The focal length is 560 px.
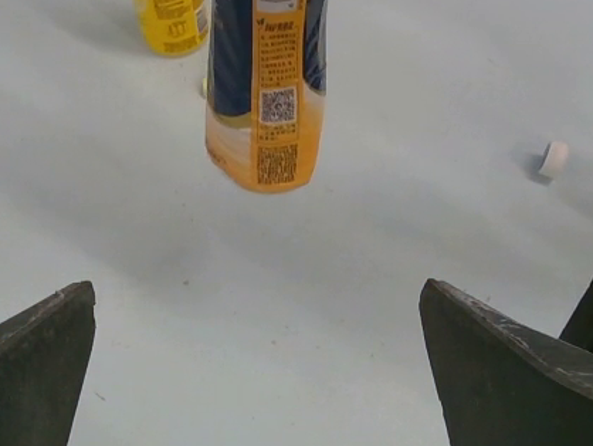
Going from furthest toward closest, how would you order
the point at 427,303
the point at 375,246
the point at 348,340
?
the point at 375,246, the point at 348,340, the point at 427,303

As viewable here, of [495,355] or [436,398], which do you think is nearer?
[495,355]

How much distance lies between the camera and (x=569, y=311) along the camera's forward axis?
16.94 inches

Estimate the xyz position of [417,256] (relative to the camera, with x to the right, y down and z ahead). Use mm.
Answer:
(97, 27, 450)

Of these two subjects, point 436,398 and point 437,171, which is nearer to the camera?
point 436,398

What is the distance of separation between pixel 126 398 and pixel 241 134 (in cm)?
22.6

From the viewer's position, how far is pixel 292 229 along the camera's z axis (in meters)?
0.46

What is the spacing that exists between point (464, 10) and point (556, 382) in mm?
574

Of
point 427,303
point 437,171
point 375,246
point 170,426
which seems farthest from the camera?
point 437,171

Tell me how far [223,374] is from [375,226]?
17.1 cm

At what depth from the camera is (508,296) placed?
43.4cm

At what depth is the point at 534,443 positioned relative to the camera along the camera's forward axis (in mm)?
88

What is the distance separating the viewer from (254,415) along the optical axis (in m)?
0.39

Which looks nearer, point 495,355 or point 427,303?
point 495,355

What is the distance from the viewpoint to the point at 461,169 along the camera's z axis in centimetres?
49.0

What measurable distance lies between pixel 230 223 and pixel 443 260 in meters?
0.17

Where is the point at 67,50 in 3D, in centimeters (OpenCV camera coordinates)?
(-23.5, -17.7, 55.5)

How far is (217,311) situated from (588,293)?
0.29 m

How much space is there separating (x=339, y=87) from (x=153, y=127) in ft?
0.59

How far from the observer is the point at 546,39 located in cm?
56.7

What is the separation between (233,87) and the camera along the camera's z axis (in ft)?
0.86

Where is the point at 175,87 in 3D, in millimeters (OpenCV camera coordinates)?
(-118, -131, 532)

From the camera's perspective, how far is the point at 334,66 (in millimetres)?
547
